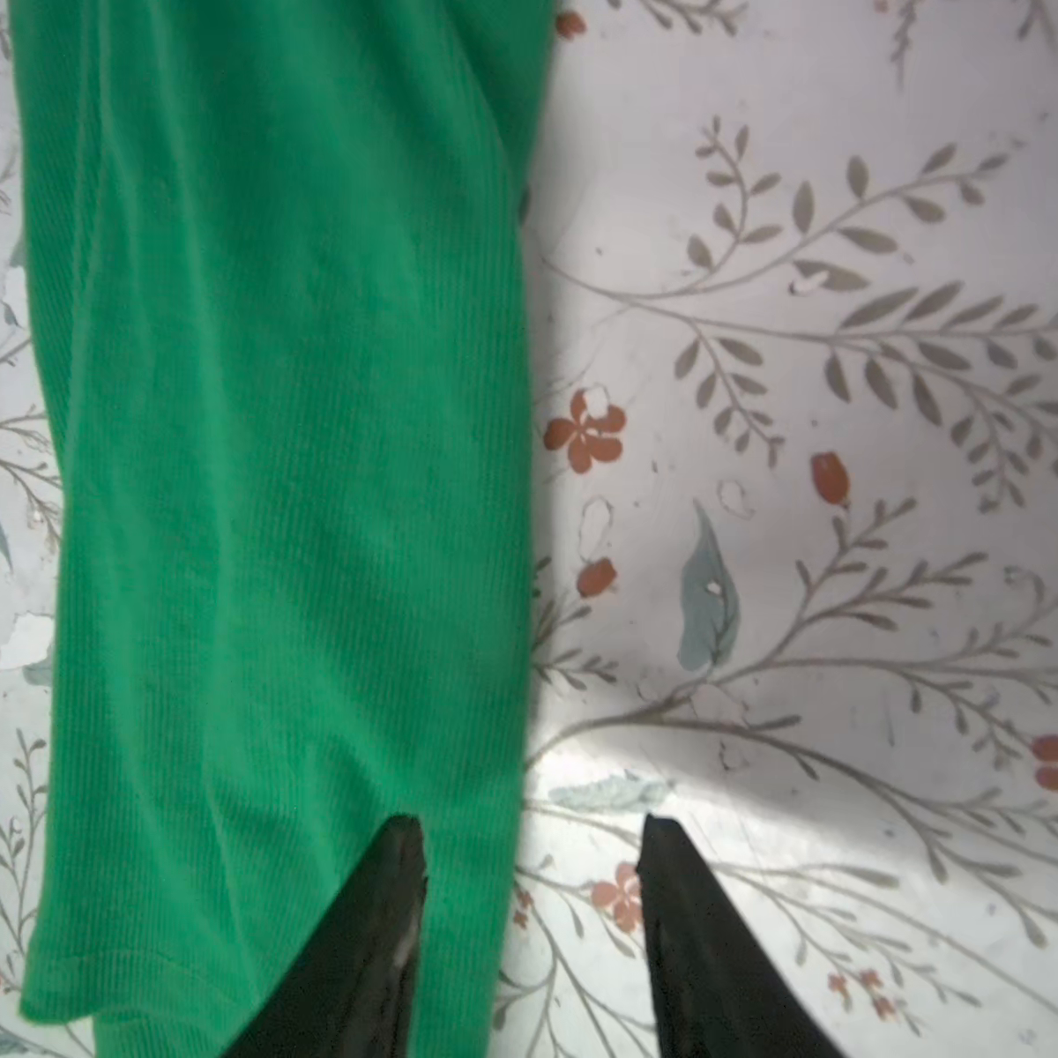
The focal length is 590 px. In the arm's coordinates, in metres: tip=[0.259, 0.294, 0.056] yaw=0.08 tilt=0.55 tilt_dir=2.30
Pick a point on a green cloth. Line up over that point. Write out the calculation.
Green cloth: at (276, 160)
Spot straight below the gripper: (586, 752)
Gap right in the picture: about -0.063 m
Gap up in the picture: about 0.121 m
Picture right, in the arm's axes = (cos(yaw), sin(yaw)) = (cos(0.08), sin(0.08)) = (0.997, 0.080)
Picture up, in the arm's axes = (-sin(yaw), cos(yaw)) = (-0.080, 0.997)
Move = gap right * picture right + gap up * picture up = -0.063 * (0.997, 0.080) + 0.121 * (-0.080, 0.997) = (-0.072, 0.116) m
Goal = tip + move = (0.259, 0.294) + (-0.072, 0.116) = (0.187, 0.410) m
Length of the move = sqrt((-0.072)^2 + 0.116^2) = 0.137 m
Lined up before the move (within 0.02 m)? 0.137 >= 0.02, so no
